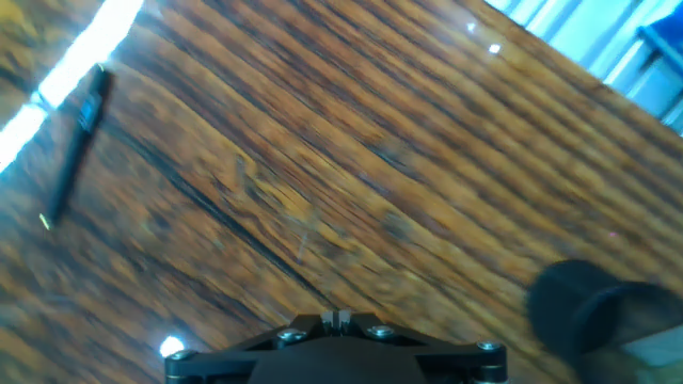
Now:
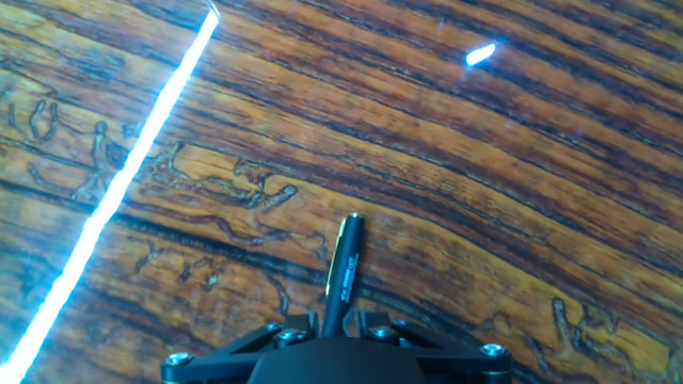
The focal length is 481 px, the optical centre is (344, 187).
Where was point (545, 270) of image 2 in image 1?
[238, 137]
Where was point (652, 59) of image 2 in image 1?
out of view
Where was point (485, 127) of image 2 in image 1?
[213, 25]
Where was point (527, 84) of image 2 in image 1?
[248, 0]
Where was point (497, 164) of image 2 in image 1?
[218, 55]
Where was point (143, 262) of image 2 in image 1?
out of view
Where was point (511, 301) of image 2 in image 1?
[211, 154]
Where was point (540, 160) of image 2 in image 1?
[248, 57]
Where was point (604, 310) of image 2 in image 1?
[274, 172]
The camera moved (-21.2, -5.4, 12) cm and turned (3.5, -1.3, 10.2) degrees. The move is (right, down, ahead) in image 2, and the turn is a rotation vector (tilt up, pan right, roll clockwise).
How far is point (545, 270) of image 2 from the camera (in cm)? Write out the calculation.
In image 1: (238, 137)
Lens distortion: small
Corrected for the turn = (238, 137) rotated by (-3.5, 1.3, -10.2) degrees = (245, 185)
Disparity in x = 245 - 545 = -300 px
Pixels from centre = 245 - 344 = -99 px
Depth = (focal length * move right - pixels from centre * move ahead) / disparity = (481 * (-21.2) - (-99) * 12) / (-300) = (-10197.2 - (-1188)) / (-300) = -9009.2 / (-300) = 30.0 cm
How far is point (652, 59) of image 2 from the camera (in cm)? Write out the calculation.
In image 1: out of view, so can't triangulate
Estimated depth: about 30.2 cm
